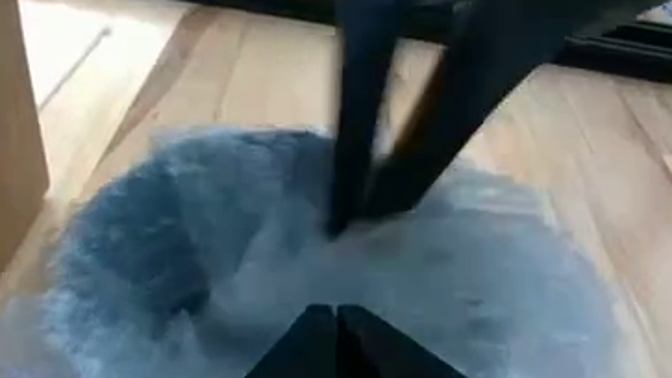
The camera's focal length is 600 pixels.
Distance between the surface at (354, 54) and the surface at (213, 99) please
Give it in cm. No need to be exact.
24cm
Which one's nearer, the surface at (334, 217) or the surface at (37, 343)?
the surface at (334, 217)
Give the depth of the surface at (615, 110) relative to the camera. Give it in cm. No need to be exact.
43cm
I'm wondering how far the surface at (615, 110) is from the surface at (37, 343). Give it in cm. No need to be exact.
39cm
Of the surface at (582, 228) and the surface at (345, 75), which one is farther from the camera?
the surface at (582, 228)
